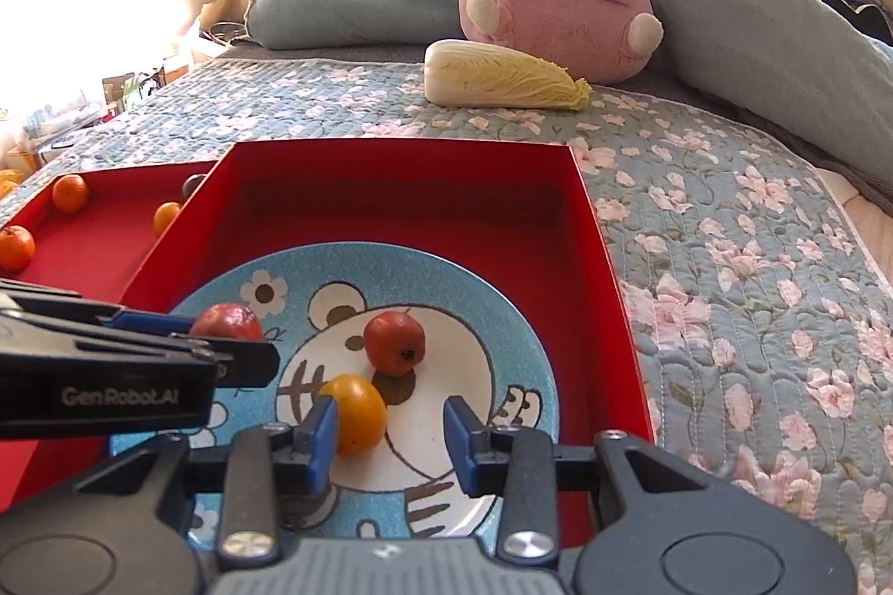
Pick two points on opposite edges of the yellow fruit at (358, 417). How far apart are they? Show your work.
True size: about 3.5 cm
Endpoints: (345, 373), (368, 451)
Apparent size = sqrt((368 - 345)^2 + (451 - 373)^2) = 81 px
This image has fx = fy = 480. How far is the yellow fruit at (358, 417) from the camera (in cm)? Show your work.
Depth = focal length * true size / apparent size = 480 * 3.5 / 81 = 20.7 cm
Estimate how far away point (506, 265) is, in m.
0.29
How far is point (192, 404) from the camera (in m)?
0.12
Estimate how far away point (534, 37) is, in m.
0.57
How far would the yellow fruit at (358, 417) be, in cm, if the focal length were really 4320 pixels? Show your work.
Depth = focal length * true size / apparent size = 4320 * 3.5 / 81 = 186.7 cm
